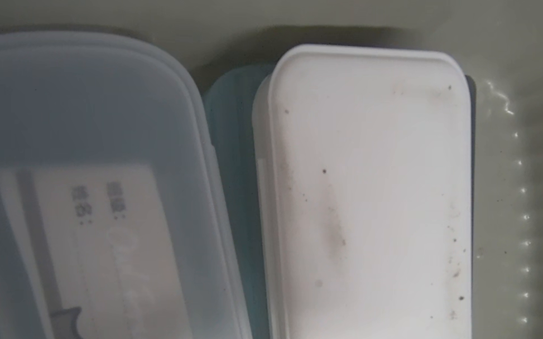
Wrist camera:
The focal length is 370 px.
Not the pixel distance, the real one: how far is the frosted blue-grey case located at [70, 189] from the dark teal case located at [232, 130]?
Around 6.4 centimeters.
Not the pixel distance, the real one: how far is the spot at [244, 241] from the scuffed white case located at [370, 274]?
Around 5.4 centimeters.
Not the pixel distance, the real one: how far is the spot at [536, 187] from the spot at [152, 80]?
Around 25.0 centimeters.
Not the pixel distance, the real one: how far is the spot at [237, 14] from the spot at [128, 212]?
Around 7.3 centimeters.
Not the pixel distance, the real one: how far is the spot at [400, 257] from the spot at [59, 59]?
Around 14.2 centimeters.
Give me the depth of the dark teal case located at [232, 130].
The camera is 15.0 centimeters from the dark teal case located at [232, 130].
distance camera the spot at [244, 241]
14.9 centimeters, roughly.
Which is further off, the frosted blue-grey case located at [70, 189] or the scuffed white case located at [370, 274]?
The scuffed white case is deeper.
